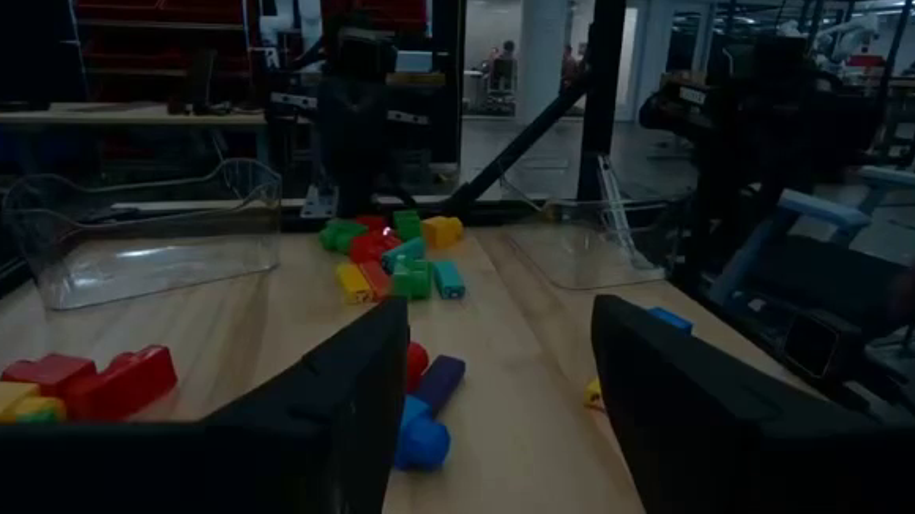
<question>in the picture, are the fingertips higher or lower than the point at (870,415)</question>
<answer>In the picture, the fingertips appear higher than the point at (870,415).</answer>
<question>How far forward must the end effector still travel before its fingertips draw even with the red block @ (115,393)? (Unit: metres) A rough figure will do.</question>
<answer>0.19 m more.</answer>
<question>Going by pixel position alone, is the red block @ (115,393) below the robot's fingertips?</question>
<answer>Yes.</answer>
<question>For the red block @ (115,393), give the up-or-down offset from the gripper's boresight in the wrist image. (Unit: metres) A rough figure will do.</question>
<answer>Go 0.17 m down.</answer>
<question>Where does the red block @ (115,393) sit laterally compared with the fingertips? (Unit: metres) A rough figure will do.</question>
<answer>Maybe 0.25 m left.</answer>
